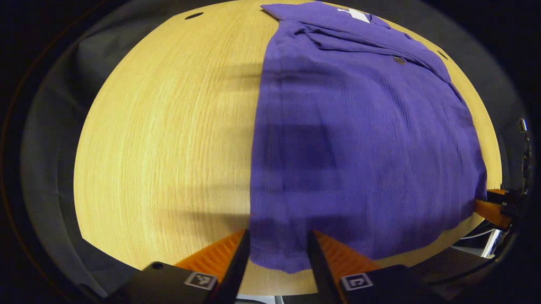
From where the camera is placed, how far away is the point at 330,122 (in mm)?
156

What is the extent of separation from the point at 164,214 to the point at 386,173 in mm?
232

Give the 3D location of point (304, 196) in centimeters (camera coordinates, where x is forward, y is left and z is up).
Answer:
(13.7, -2.9, -4.3)

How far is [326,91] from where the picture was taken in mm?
170

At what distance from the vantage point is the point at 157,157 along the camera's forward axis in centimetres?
16.3

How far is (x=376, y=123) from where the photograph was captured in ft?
0.50

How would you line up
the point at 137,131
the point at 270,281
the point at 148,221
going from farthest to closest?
the point at 137,131
the point at 148,221
the point at 270,281

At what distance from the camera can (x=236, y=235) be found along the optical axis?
0.12 m

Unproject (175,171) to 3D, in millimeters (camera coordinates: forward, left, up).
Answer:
(155, 98, -21)

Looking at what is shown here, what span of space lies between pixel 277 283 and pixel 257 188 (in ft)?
0.37

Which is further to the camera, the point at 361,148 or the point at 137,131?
the point at 137,131

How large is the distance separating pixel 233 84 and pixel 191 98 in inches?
2.11

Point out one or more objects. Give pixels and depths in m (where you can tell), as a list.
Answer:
- purple shirt (362, 143): 0.148 m
- wooden table (165, 148): 0.165 m
- white neck label (357, 15)

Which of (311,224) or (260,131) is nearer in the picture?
(311,224)

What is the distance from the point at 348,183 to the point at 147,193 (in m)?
0.21

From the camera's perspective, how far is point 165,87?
19.8 cm

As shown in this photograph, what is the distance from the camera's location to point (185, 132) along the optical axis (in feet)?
0.55

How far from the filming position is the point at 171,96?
189mm
